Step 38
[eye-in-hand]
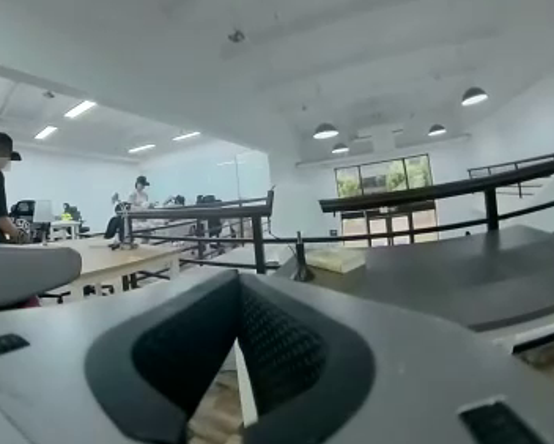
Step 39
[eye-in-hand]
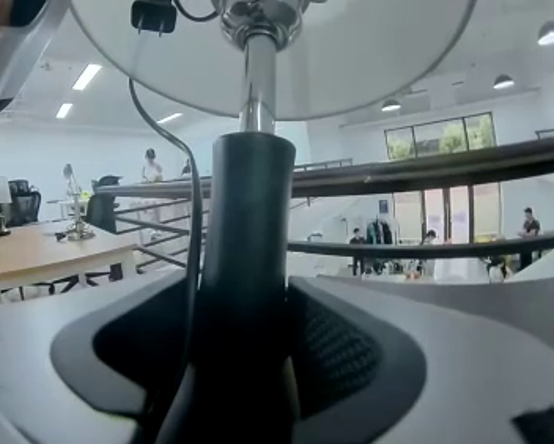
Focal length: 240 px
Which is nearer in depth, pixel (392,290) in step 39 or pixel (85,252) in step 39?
pixel (392,290) in step 39
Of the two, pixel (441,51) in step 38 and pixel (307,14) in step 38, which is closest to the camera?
pixel (307,14) in step 38
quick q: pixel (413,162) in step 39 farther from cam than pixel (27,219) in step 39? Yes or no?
no
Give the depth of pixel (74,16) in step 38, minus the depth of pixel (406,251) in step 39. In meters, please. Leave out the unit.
0.55
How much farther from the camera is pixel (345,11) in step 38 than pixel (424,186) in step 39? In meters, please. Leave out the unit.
2.03
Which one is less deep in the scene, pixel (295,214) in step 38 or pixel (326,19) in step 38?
pixel (295,214) in step 38
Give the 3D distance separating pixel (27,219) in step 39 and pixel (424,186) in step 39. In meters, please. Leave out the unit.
2.90
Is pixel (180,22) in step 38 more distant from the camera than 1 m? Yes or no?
yes
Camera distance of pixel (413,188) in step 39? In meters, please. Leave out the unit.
0.54
